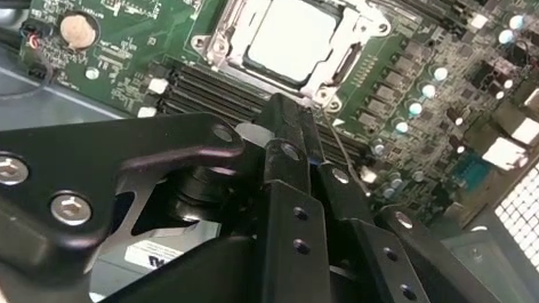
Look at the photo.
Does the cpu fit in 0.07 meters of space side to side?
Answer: Yes
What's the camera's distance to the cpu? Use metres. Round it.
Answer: 0.26
